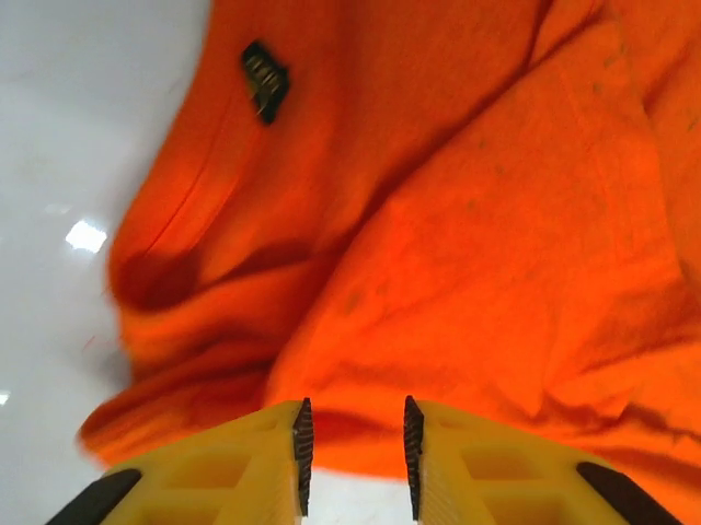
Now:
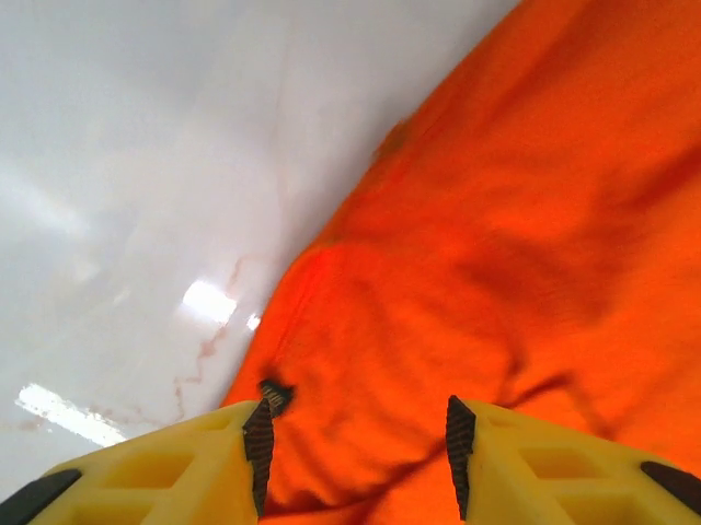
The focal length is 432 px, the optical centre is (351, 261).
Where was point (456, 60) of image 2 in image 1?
out of view
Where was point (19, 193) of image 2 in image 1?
out of view
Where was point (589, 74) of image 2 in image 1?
out of view
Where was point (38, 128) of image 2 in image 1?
out of view
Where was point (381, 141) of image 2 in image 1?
out of view
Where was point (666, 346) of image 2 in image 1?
[487, 137]
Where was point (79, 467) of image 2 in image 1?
on the gripper
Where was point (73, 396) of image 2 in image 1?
out of view
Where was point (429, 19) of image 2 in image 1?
out of view
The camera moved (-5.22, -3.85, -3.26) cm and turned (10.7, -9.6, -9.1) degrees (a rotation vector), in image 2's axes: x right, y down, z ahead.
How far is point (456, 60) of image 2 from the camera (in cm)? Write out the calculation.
Match in image 1: out of view, so can't triangulate
Depth ≈ 14.2 cm
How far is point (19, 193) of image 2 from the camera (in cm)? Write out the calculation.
Match in image 1: out of view, so can't triangulate
Depth ≈ 15.8 cm
